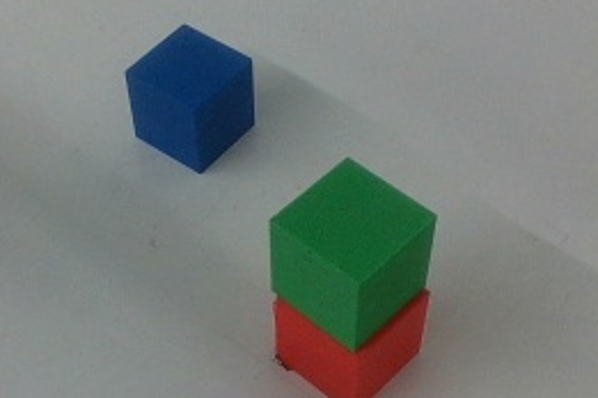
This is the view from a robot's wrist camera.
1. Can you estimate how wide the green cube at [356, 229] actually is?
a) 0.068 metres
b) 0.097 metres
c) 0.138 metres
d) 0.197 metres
a
